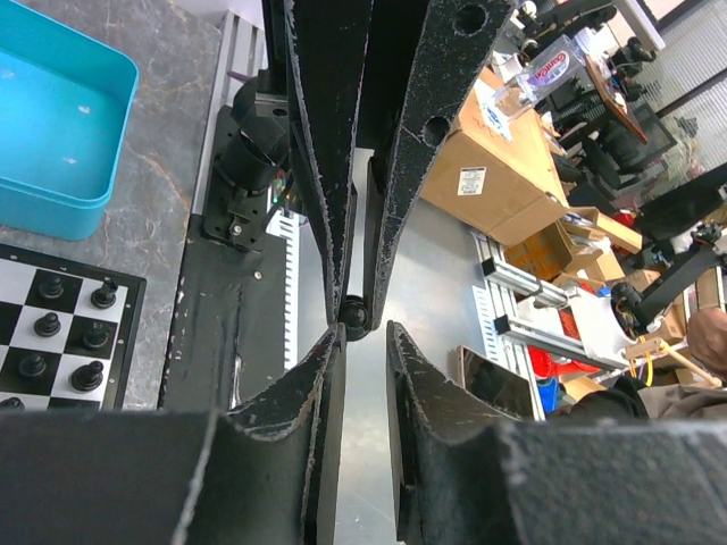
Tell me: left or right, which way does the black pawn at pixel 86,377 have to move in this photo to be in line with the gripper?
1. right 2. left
1
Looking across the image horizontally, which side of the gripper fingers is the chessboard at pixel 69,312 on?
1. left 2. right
1
